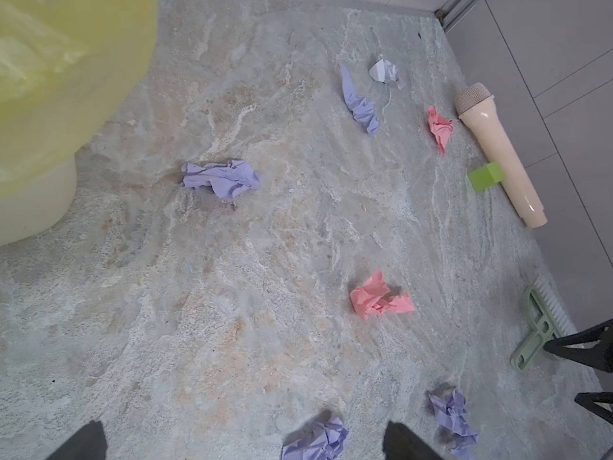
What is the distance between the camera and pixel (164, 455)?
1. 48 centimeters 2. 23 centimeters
2
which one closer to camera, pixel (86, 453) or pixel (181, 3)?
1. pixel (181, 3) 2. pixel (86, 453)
2
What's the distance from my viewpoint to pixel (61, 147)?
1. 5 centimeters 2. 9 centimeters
2
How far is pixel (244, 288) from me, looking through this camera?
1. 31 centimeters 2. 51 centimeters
1
